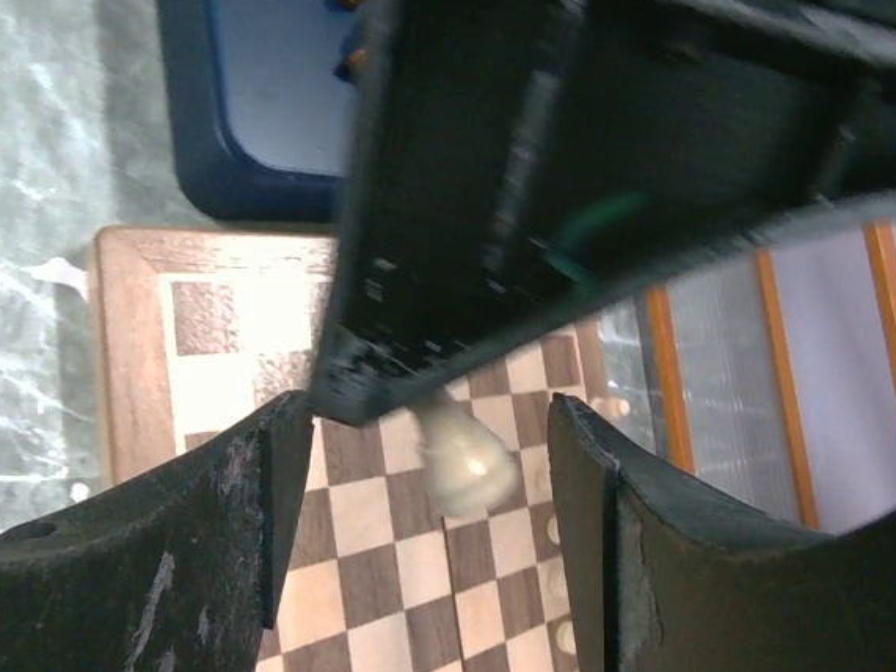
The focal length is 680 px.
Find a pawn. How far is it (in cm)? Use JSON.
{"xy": [473, 473], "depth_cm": 12.6}
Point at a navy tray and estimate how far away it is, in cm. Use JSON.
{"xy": [254, 25], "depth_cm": 34.7}
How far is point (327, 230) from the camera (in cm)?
33.0
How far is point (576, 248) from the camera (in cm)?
10.1
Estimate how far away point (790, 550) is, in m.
0.04
